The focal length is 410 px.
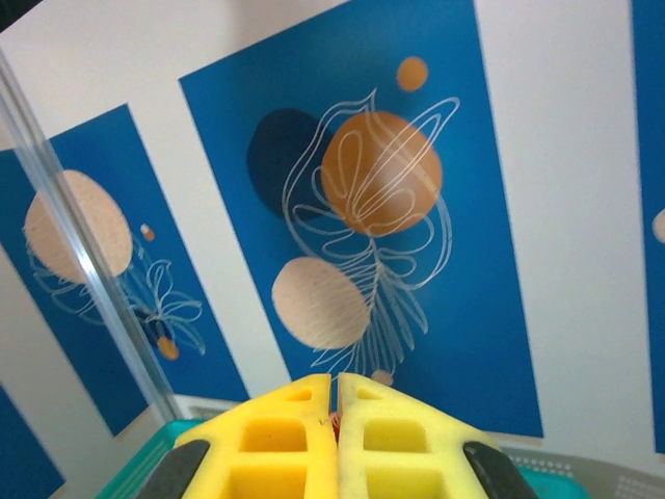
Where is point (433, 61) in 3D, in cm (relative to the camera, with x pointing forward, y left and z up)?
(44.3, -11.3, 20.5)

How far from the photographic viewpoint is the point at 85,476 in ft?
2.68

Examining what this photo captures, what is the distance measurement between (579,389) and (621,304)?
0.14 m

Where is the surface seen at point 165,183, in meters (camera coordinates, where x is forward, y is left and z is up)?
(0.698, 0.282, 0.113)

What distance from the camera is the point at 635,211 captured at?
1.363 ft

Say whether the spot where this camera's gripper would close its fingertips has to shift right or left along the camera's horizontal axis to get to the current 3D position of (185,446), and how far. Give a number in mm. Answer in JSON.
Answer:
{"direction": "left", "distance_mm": 24}

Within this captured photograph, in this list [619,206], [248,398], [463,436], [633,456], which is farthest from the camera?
[248,398]

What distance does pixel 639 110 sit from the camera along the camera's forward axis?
1.251 feet

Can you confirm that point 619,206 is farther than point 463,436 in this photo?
Yes

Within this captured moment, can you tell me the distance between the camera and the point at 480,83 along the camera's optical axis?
43.1cm

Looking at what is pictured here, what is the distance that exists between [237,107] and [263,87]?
0.176 feet

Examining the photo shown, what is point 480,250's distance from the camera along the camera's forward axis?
504 mm

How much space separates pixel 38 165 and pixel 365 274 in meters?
0.67

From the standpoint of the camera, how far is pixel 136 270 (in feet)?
2.73

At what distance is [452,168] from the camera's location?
18.90 inches

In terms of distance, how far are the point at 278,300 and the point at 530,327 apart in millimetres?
384

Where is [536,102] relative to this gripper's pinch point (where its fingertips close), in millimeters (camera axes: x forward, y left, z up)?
(322, -210, 185)

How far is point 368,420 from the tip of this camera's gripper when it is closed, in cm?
2.3

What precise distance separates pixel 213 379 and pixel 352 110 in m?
0.65

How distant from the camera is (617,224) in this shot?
1.401ft

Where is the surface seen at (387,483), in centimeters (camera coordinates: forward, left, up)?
(6.0, -0.8, -3.5)

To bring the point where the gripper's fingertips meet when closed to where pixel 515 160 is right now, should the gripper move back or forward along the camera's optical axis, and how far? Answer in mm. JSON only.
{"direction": "forward", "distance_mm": 352}

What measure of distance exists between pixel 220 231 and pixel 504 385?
494 millimetres

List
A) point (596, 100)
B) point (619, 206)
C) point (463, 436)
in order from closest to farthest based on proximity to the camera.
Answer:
point (463, 436) < point (596, 100) < point (619, 206)

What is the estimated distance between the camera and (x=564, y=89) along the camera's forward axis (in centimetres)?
40.1

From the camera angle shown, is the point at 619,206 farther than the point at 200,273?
No
